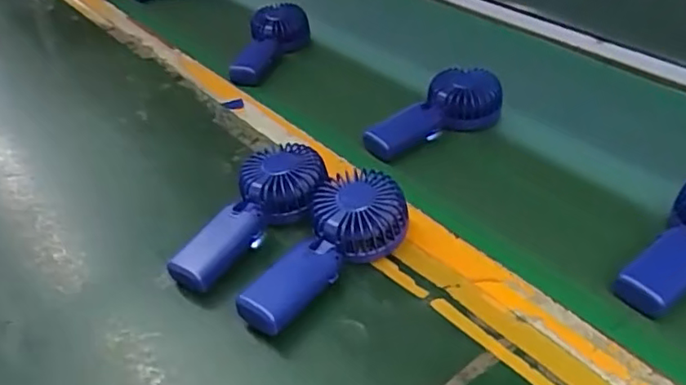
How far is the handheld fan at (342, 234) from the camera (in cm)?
51.6
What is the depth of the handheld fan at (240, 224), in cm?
55.7
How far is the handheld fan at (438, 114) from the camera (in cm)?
69.8
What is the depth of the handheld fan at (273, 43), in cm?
85.2
